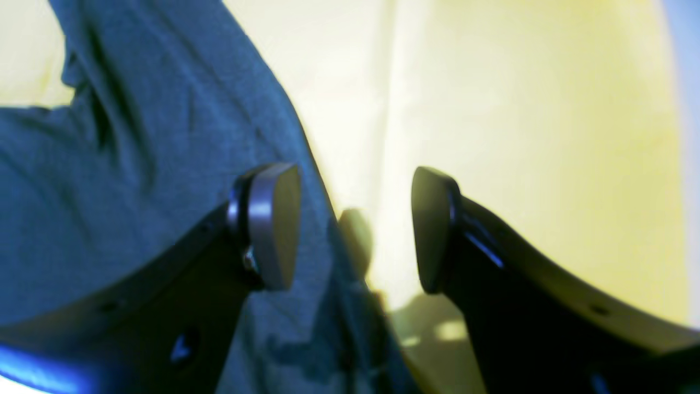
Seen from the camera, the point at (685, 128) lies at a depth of 19.9 centimetres.
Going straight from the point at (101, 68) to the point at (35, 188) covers 9.8 centimetres.
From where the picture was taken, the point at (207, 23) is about 23.3 centimetres away.
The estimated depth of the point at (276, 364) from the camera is 16.6 centimetres.
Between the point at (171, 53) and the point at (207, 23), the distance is 3.6 centimetres.
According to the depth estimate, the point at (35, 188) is 20.9 centimetres from the camera.
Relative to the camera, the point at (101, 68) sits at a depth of 22.4 centimetres.
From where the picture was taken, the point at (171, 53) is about 22.7 centimetres away.
